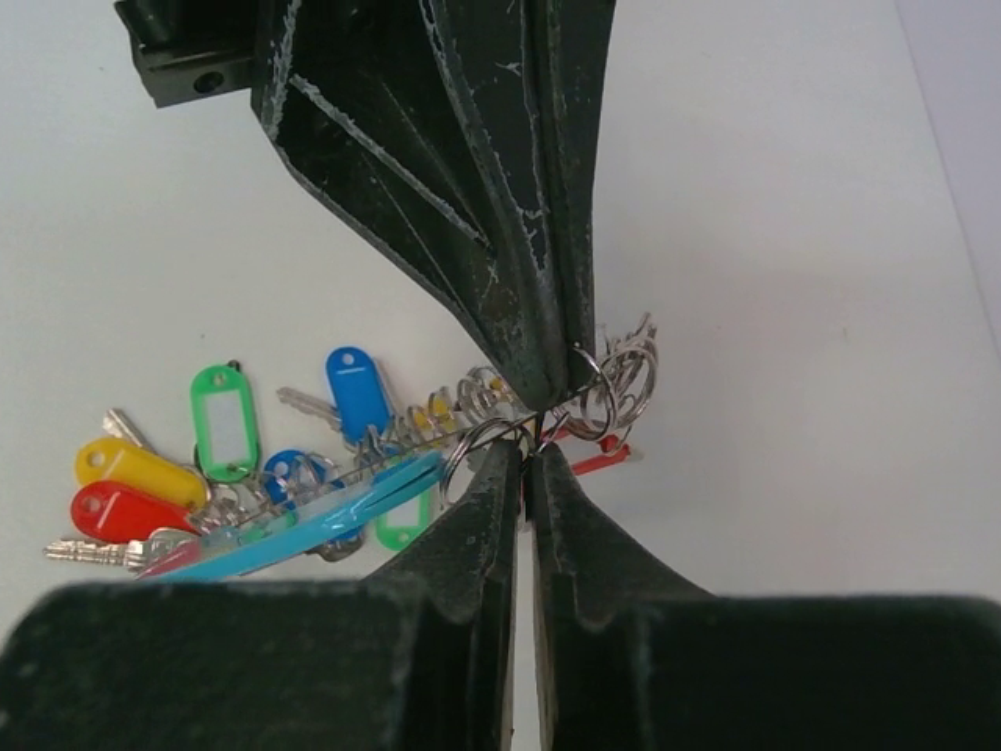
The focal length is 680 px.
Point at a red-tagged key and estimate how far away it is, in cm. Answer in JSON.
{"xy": [119, 515], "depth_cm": 24.8}
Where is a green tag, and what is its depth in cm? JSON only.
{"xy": [221, 390], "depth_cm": 28.3}
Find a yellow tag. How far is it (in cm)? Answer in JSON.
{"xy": [110, 460], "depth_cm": 25.4}
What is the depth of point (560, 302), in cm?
13.1
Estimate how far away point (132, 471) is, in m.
0.255
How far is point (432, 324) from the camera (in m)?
0.334
